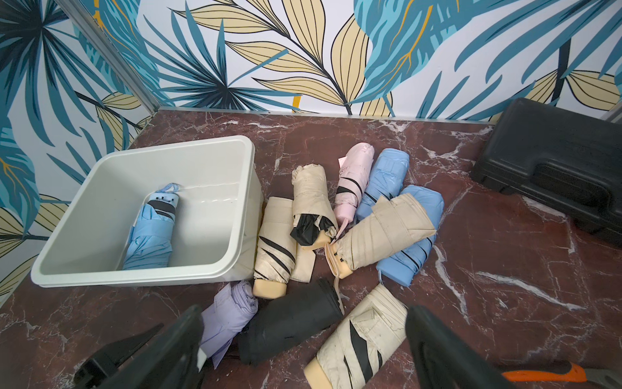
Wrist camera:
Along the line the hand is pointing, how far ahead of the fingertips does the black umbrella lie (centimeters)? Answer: 13.7 cm
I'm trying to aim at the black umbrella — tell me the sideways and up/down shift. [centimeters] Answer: left 2.5 cm and down 20.5 cm
